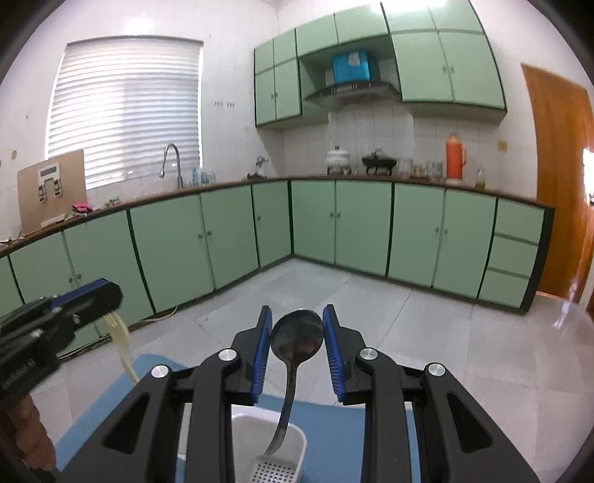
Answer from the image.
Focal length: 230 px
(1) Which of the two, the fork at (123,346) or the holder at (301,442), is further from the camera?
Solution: The holder is further away.
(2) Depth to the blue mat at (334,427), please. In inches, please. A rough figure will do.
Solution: 10 in from the camera.
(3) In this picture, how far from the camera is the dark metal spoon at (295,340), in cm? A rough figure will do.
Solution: I'd estimate 11 cm.
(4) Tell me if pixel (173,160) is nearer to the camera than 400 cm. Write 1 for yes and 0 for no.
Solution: 1
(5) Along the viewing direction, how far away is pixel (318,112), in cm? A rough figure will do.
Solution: It's 194 cm away.
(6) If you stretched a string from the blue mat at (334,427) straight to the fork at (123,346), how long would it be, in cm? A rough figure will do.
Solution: Looks like 29 cm.
